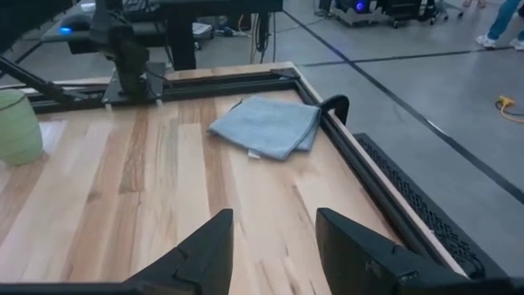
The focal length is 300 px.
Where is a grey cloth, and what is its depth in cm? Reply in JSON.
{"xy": [270, 125], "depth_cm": 55.2}
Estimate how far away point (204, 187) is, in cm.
44.7
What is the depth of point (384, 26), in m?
3.949
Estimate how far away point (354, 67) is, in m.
2.944
